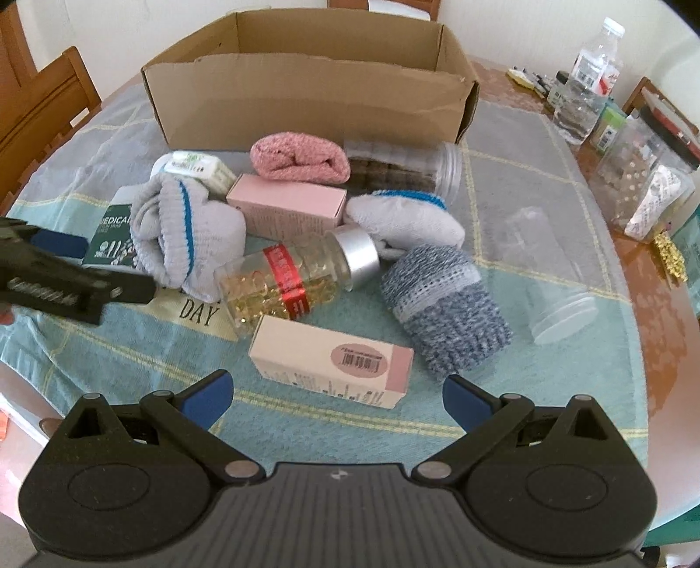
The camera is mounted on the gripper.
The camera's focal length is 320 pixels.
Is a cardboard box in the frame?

yes

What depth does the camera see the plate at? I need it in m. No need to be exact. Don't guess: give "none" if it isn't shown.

none

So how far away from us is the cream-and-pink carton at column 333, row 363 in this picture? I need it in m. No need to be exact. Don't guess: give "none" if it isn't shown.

0.15 metres

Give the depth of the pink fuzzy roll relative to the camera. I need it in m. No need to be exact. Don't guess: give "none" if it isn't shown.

0.19 metres

